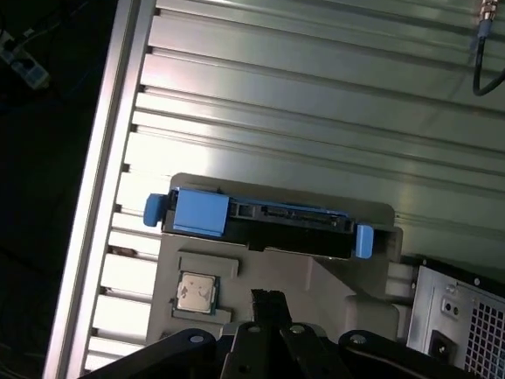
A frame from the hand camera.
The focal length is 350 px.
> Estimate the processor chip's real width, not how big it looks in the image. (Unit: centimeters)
3.6 cm wide.
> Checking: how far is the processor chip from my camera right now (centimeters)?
About 31.4 cm.
